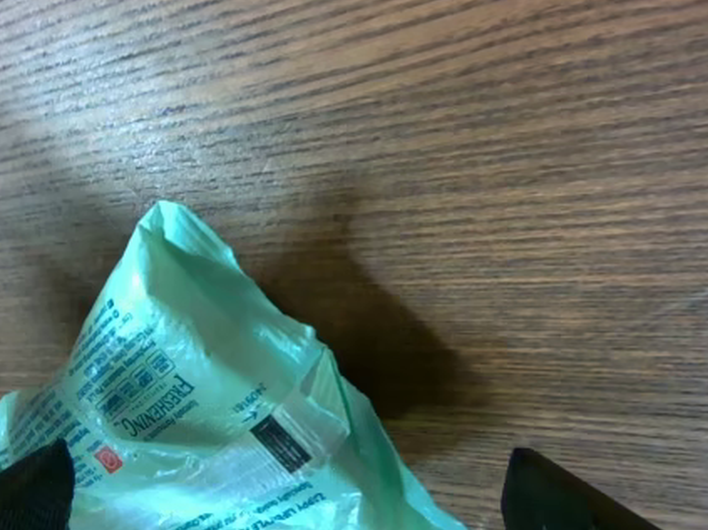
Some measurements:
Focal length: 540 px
Operator: From the camera's point of view, is the point at (298, 101) more than 0.057 meters away? True or false?
Robot: true
Operator: Determine whether the point at (37, 525) or the point at (402, 57) is closer to the camera.
Robot: point at (37, 525)
Operator: Which is nearer to us in this shot, the point at (89, 373) or the point at (337, 333)?
Robot: point at (89, 373)
Operator: Compute the depth of the point at (651, 293) in camera coordinates. Measure in m. Leave out the unit.
Robot: 0.104
Operator: At what distance from the camera does the point at (298, 514) appear, in m? Leave out the unit.
Robot: 0.100
Operator: Roughly how far is the point at (37, 525) from the point at (337, 333) in the actual scene, in m? Leave out the unit.
Robot: 0.068
